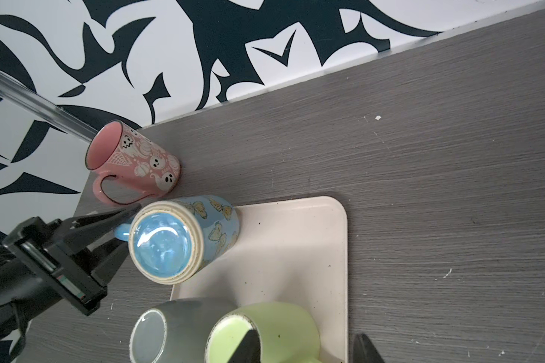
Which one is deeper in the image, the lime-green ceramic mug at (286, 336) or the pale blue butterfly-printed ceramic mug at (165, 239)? The pale blue butterfly-printed ceramic mug
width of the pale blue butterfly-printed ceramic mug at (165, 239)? About 82 mm
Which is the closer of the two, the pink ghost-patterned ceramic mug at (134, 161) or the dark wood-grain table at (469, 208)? The dark wood-grain table
